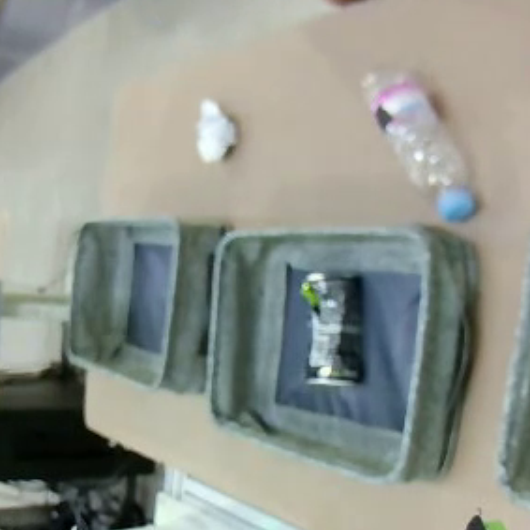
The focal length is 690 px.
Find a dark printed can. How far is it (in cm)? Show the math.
Pixel: (330, 294)
Edges: (331, 275), (335, 384)
Size in the image = sqrt((335 - 331)^2 + (384 - 275)^2) = 109 px
True size: about 10.8 cm
Distance = focal length * true size / size in the image = 690 * 10.8 / 109 = 68.4 cm
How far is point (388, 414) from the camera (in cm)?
66.3
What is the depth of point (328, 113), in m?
0.73
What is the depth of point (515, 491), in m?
0.47
